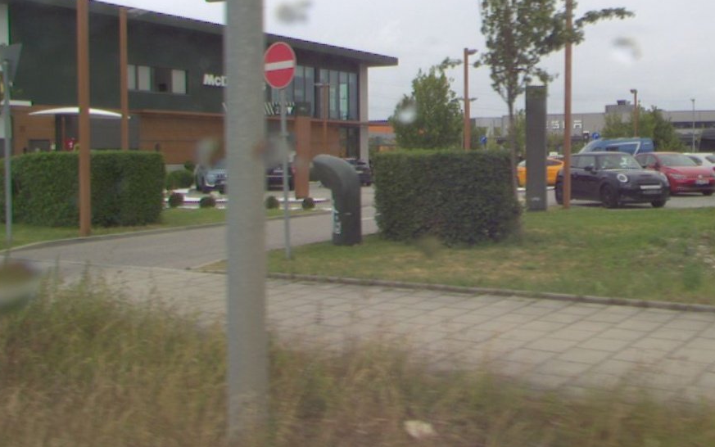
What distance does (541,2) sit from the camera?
12393mm

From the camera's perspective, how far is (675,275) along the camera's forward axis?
8.90 m

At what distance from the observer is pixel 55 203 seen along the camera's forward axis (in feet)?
59.0

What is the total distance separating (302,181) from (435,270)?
61.2 feet

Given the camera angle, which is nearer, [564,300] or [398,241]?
[564,300]

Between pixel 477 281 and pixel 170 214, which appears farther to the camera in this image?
pixel 170 214

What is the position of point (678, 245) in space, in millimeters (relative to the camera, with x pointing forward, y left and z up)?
(10983, -4579, -318)

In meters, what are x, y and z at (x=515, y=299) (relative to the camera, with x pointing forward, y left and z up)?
(7.85, -1.57, -0.73)

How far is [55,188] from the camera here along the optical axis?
1800cm

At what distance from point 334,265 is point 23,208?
11.0m

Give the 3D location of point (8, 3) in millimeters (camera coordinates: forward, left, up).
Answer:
(41888, 16678, 10372)

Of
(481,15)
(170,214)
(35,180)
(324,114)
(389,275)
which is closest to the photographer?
(389,275)

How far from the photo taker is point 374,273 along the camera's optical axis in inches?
378

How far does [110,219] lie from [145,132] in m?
31.2

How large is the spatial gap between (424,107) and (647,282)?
26327mm

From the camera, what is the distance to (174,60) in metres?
50.2

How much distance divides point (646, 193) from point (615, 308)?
13.0 meters

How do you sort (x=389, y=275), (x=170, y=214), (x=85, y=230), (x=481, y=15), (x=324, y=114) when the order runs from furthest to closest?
1. (x=324, y=114)
2. (x=170, y=214)
3. (x=85, y=230)
4. (x=481, y=15)
5. (x=389, y=275)

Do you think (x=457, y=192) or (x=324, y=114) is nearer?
(x=457, y=192)

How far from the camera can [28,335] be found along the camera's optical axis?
702cm

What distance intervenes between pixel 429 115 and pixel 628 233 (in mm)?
21659

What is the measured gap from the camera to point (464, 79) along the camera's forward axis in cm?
3382

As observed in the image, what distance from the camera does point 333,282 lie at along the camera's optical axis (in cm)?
953
